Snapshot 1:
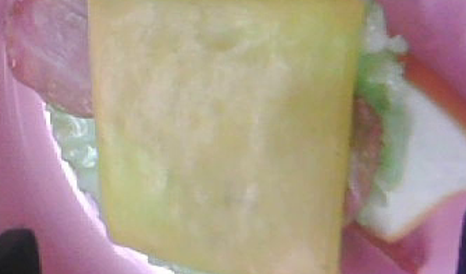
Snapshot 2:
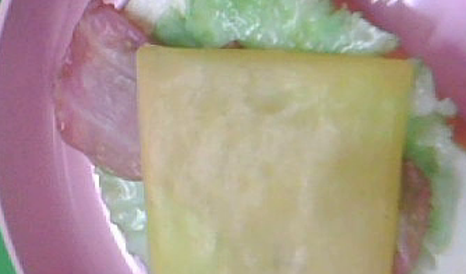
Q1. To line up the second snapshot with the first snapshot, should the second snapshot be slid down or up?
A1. up

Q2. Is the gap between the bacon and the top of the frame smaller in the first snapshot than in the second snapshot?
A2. yes

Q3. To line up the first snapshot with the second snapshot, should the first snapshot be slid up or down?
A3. down

